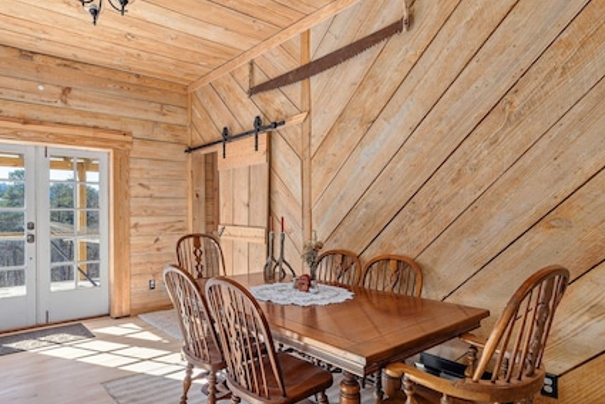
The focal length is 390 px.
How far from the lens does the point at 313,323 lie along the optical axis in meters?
1.78

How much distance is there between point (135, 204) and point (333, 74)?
2.67m

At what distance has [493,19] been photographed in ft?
7.55

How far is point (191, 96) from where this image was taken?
4719 mm

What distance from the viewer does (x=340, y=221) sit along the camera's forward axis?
119 inches

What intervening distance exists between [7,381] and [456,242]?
125 inches

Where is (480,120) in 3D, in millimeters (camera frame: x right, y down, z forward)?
(965, -448, 2334)

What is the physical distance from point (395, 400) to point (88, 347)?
9.12 feet

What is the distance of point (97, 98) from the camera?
4.04 metres

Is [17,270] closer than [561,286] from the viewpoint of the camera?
No

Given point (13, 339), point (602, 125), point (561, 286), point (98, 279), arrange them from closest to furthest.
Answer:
point (561, 286) < point (602, 125) < point (13, 339) < point (98, 279)

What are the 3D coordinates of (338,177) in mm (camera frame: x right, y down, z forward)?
(246, -182, 3025)

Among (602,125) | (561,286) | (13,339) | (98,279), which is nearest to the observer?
(561,286)

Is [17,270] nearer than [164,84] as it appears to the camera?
Yes

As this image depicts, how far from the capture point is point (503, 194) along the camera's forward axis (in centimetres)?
225

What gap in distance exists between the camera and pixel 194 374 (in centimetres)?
277

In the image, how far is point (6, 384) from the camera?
2451 millimetres

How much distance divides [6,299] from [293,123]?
3.29 meters

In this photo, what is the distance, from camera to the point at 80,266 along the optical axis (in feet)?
13.2

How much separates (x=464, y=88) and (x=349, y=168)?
90cm

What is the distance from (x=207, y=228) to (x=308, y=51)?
2.60 metres

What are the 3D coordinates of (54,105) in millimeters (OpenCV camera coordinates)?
(-2548, -982, 3760)
